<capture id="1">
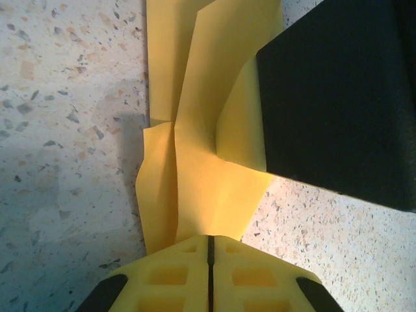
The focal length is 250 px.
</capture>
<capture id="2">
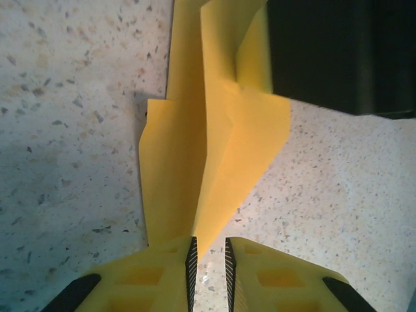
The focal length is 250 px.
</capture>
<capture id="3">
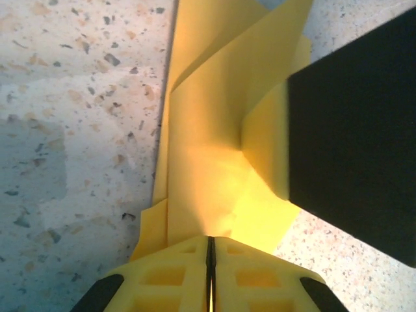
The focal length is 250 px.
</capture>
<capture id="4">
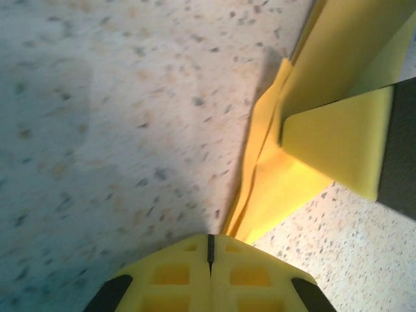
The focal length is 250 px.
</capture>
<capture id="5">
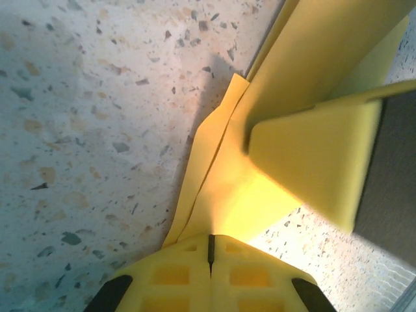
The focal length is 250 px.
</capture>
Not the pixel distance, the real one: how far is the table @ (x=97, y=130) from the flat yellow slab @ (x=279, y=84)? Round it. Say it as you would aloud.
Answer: six centimetres
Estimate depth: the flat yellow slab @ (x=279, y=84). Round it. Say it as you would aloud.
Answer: nine centimetres
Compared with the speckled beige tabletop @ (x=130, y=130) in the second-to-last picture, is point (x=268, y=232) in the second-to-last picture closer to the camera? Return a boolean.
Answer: false
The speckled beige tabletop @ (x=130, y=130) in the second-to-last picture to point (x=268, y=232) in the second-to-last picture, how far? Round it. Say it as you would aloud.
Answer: eight centimetres
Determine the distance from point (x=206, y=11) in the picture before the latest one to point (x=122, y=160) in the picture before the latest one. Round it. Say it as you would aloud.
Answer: five centimetres
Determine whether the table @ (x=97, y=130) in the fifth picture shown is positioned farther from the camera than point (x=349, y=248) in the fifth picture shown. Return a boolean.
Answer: false
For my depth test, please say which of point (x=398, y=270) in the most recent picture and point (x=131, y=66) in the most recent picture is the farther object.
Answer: point (x=398, y=270) in the most recent picture
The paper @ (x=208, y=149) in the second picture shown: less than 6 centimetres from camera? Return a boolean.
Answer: false
